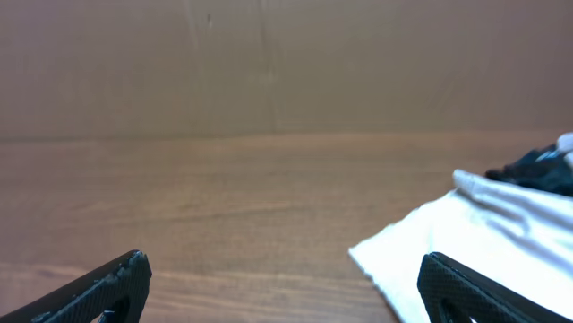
From the camera, how far is pixel (479, 46)?
Its depth is about 51.8 cm.

Tell me how far it is between pixel (236, 45) and pixel (238, 117).
It's about 14.9 cm.

In this picture, how far from the camera is pixel (182, 219)?
Roughly 42.0 cm.

Measure pixel (479, 46) to pixel (401, 112), straight line.
17.2 cm or so.

Depth reading at pixel (236, 45)?
I'd estimate 56.4 cm.

Estimate the camera's range to pixel (201, 295).
It's about 30.6 cm away.

